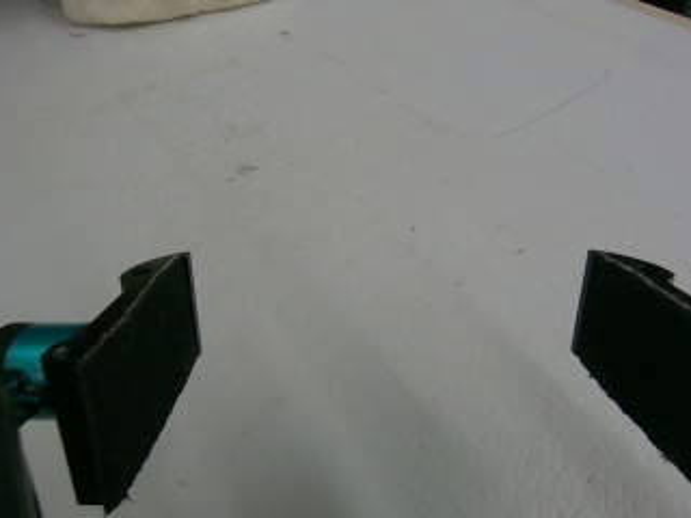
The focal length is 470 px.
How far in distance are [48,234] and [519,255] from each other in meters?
0.193

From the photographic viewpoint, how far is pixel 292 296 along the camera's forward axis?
173 mm

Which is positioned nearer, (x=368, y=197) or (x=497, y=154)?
(x=368, y=197)

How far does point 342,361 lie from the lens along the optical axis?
157 millimetres

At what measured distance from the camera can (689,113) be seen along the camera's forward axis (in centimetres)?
26.8

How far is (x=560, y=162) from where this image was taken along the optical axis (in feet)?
0.764

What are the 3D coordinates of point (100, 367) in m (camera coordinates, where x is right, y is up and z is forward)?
(-0.034, -0.015, 0.065)

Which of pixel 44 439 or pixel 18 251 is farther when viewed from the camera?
pixel 18 251

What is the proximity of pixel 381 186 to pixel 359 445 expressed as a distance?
11.8 centimetres

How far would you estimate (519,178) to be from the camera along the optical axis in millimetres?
224

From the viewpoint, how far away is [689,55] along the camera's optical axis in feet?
1.035

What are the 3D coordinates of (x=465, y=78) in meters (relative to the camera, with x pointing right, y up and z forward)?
(0.072, 0.109, 0.284)

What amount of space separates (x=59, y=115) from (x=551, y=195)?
253 millimetres

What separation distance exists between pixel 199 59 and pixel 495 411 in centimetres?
26.2

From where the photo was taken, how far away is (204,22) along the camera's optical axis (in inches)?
12.78

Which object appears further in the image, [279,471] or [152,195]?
[152,195]

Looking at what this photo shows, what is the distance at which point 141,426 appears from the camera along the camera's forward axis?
0.247 feet
